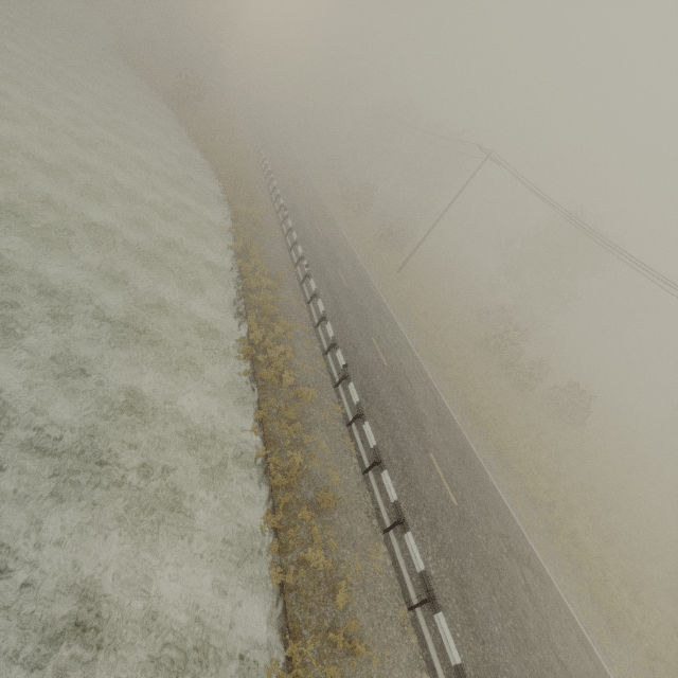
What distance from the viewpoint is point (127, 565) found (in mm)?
7605

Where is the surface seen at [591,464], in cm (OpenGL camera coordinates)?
(1735, -862, -2328)

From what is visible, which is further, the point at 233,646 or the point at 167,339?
the point at 167,339

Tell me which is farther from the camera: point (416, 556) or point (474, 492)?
point (474, 492)

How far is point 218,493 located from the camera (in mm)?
9773

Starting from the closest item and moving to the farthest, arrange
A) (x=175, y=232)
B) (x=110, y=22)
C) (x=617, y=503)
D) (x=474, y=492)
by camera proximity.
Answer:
(x=474, y=492) → (x=175, y=232) → (x=617, y=503) → (x=110, y=22)

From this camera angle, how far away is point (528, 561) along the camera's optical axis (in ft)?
42.8

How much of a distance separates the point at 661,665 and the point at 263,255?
25.3 metres

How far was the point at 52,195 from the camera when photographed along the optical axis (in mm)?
15648

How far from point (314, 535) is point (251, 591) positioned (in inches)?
79.9

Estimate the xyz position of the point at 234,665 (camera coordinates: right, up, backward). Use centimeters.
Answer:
(-224, -700, -726)

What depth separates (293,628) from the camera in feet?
26.1

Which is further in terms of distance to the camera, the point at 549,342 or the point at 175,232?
the point at 549,342

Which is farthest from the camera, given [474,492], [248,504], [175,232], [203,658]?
[175,232]

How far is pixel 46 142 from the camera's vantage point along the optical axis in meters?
18.7

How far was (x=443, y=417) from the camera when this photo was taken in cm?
1747

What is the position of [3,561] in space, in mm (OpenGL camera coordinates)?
(-6603, -4391, -6676)

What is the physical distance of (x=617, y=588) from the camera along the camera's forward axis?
15.0 meters

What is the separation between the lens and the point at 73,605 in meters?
6.74

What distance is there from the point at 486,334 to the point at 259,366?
838 inches

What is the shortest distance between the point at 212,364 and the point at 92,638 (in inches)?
319

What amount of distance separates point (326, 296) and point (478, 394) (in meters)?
11.4
